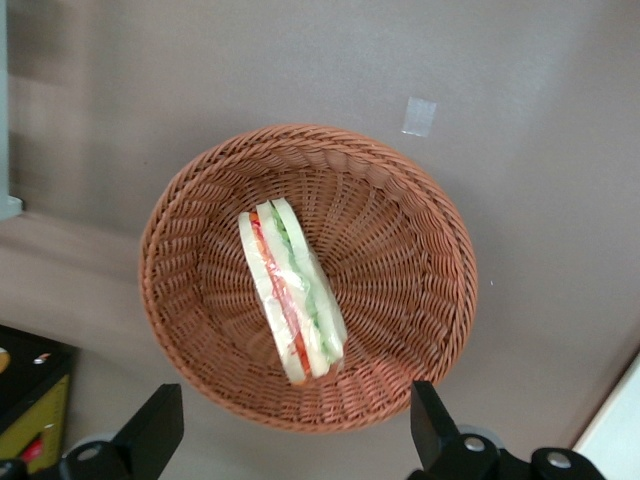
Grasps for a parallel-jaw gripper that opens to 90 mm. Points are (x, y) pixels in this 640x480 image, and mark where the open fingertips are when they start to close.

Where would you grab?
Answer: [[269, 356], [354, 315]]

